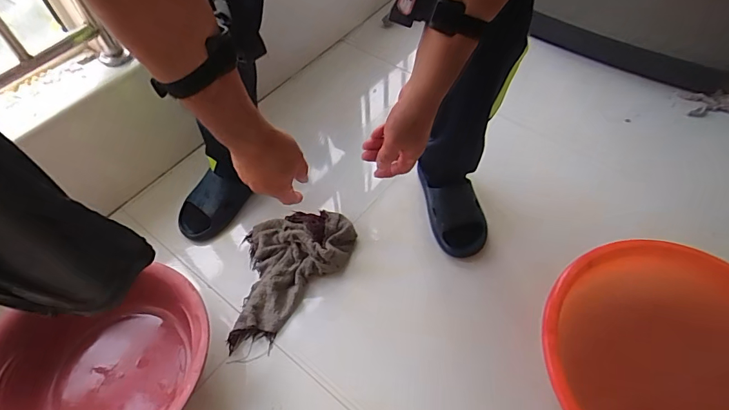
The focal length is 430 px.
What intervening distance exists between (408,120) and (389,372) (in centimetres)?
52.4

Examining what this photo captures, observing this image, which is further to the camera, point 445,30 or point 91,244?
point 445,30

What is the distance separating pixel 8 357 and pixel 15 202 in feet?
1.89

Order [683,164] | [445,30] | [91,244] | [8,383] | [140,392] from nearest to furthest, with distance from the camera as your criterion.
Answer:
[91,244] < [445,30] < [8,383] < [140,392] < [683,164]

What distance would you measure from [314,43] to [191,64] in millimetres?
932

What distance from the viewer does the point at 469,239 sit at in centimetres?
89.6

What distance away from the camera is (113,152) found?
995 mm

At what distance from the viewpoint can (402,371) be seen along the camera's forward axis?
0.84 meters

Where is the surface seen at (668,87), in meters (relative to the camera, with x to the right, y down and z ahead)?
(0.841, -0.324, 1.195)

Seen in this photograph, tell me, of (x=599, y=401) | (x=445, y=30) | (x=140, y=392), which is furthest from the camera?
(x=599, y=401)

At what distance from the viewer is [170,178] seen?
1057 millimetres

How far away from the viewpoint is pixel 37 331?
0.77 m

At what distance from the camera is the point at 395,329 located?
0.88 metres

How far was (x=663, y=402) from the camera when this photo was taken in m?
0.85

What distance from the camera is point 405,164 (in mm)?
615

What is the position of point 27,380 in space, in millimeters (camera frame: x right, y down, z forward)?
(-580, 302, 742)

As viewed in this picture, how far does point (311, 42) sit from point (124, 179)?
62.6 centimetres

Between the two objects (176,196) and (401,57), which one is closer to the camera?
(176,196)

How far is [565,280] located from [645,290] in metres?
0.52

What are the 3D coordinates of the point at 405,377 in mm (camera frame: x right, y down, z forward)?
(78, 331, 827)

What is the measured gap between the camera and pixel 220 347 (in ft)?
2.65

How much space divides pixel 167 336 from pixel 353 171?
1.31 meters

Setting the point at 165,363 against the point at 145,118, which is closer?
the point at 165,363
